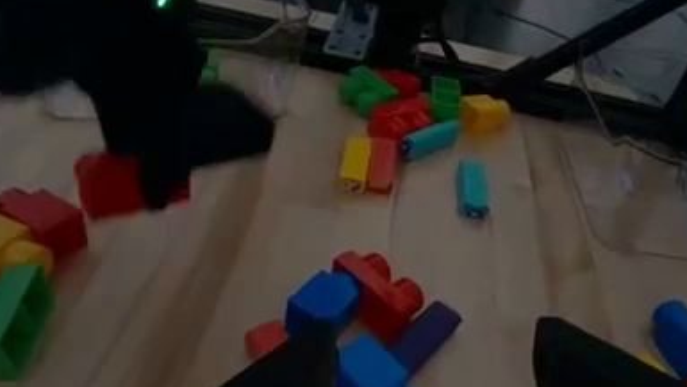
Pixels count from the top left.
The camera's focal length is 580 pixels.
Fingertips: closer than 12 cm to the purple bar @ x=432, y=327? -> no
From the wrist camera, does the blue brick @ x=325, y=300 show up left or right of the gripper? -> left
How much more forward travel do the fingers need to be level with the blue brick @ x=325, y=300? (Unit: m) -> 0.245 m
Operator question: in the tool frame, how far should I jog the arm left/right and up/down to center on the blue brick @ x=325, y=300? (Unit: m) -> left 0.054 m; down 0.104 m
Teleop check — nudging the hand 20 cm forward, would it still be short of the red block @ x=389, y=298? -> yes
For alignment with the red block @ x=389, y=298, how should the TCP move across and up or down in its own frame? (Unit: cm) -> left 1.2 cm; down 10.8 cm
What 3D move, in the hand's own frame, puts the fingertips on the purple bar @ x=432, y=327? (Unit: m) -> right 0.017 m; down 0.131 m; forward 0.261 m
